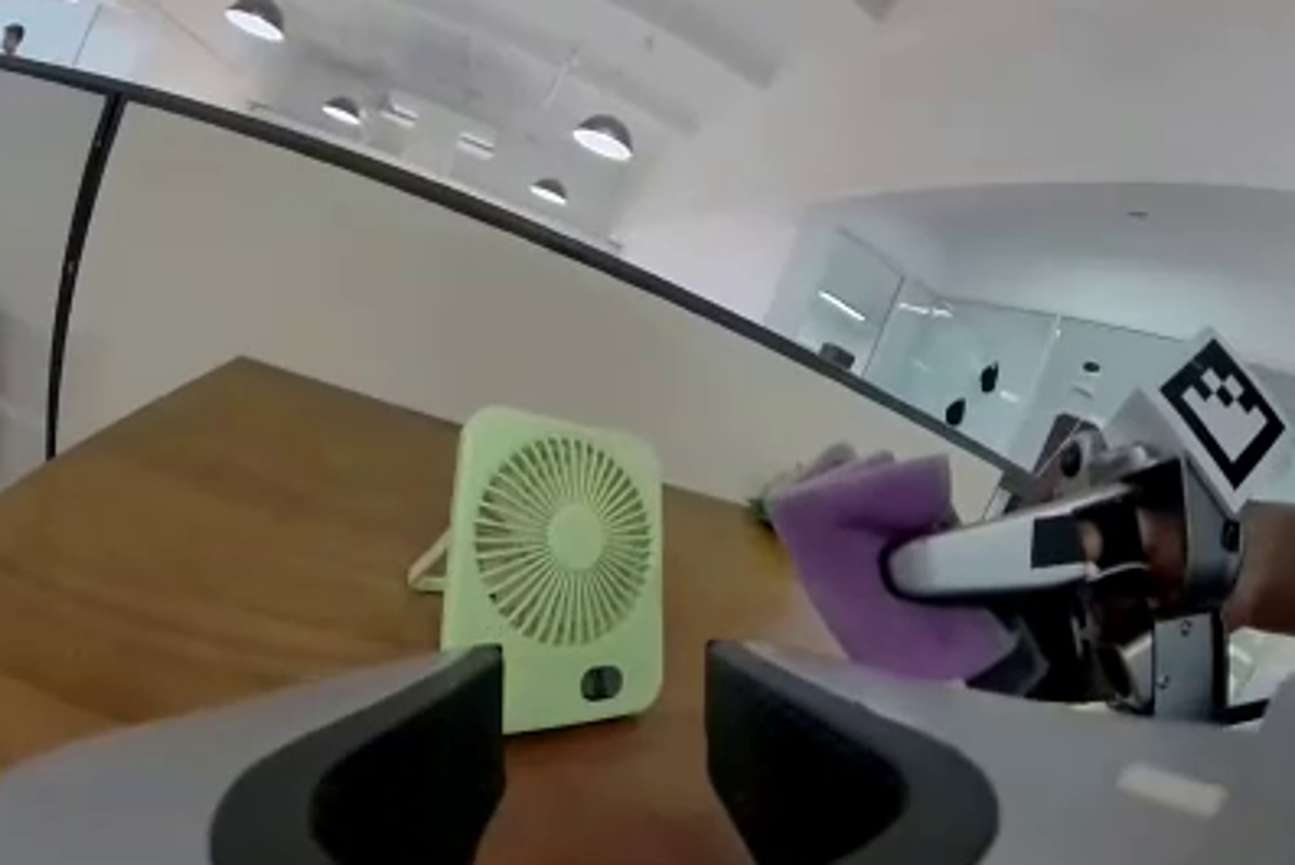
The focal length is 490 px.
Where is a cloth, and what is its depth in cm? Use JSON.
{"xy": [869, 559], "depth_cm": 18.2}
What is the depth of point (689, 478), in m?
0.76
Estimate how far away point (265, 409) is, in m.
0.42
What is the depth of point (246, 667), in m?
0.18
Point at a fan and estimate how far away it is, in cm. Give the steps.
Location: (559, 572)
Opposite edges: (552, 419), (552, 729)
Size in pixels = 729 - 419 = 310 px
Actual size ~ 16.5 cm
Distance from the camera = focal length * actual size / size in pixels = 490 * 16.5 / 310 = 26.1 cm
